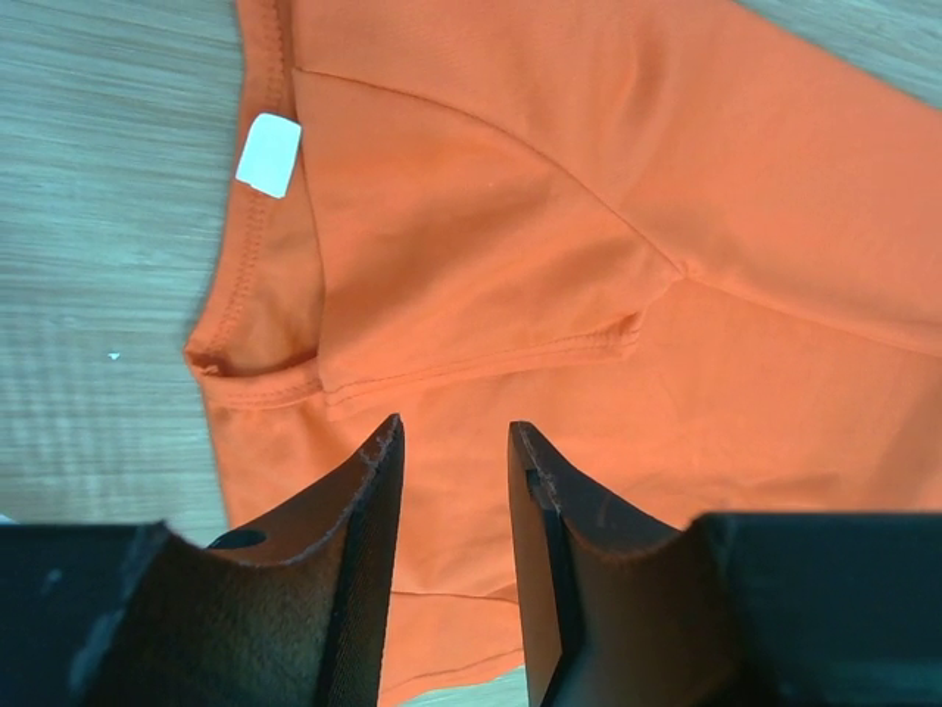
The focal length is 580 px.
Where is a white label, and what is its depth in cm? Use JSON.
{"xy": [270, 152], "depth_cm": 20.4}
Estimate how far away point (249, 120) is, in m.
0.200
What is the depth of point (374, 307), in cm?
24.2
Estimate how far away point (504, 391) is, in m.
0.285
